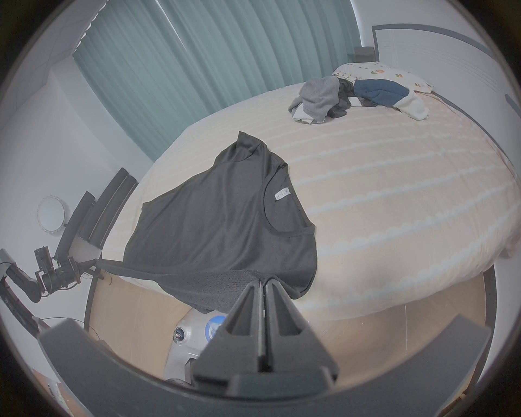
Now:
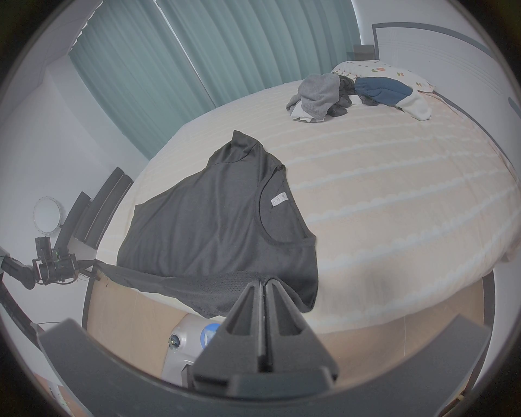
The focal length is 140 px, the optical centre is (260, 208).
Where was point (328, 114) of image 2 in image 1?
[328, 115]
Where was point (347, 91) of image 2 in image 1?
[346, 93]
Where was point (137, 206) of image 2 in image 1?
[144, 204]
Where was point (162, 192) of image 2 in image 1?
[169, 190]
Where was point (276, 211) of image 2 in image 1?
[279, 204]
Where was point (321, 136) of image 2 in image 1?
[321, 136]
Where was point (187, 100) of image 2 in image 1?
[191, 103]
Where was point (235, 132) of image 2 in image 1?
[240, 133]
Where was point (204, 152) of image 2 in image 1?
[210, 152]
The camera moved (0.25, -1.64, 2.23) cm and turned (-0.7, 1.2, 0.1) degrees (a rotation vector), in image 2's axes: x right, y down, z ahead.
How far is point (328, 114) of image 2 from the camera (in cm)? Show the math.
Match in image 1: (328, 115)
Lens distortion: too large to triangulate
Estimated depth ≈ 39.1 cm
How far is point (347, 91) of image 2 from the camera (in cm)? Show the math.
Match in image 1: (346, 93)
Lens distortion: too large to triangulate
Estimated depth ≈ 38.1 cm
